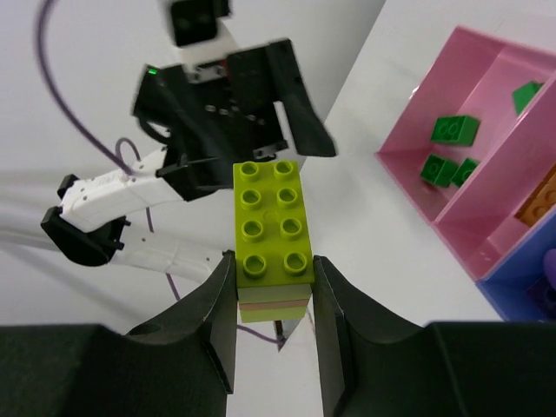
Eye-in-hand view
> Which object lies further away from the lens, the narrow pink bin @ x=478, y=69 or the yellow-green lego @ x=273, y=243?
The narrow pink bin
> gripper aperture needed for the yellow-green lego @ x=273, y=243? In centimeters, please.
3.0 centimetres
